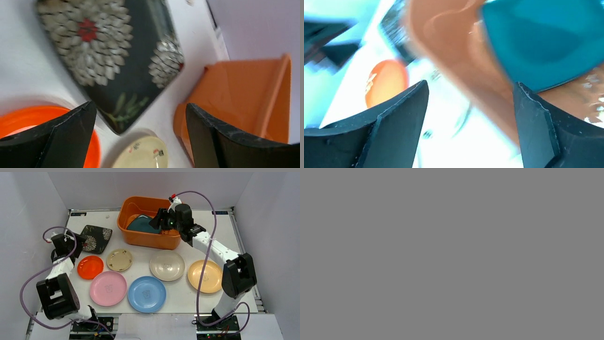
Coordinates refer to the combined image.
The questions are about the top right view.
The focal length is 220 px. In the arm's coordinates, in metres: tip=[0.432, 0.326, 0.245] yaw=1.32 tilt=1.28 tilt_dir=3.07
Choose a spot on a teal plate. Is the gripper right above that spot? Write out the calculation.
Teal plate: at (558, 36)
Where the gripper would land: (548, 115)
Error right in the picture: about 0.033 m
Error up in the picture: about 0.102 m
Picture right, in the arm's axes = (cos(yaw), sin(yaw)) = (cos(1.32), sin(1.32)) = (0.248, 0.969)
Picture up, in the arm's axes = (-sin(yaw), cos(yaw)) = (-0.969, 0.248)
Move = error right * picture right + error up * picture up = 0.033 * (0.248, 0.969) + 0.102 * (-0.969, 0.248) = (-0.091, 0.057) m
New position = tip + move = (0.432, 0.326) + (-0.091, 0.057) = (0.341, 0.383) m
Length of the move = sqrt((-0.091)^2 + 0.057^2) = 0.107 m
Lined up (within 0.02 m)? 0.107 >= 0.02, so no
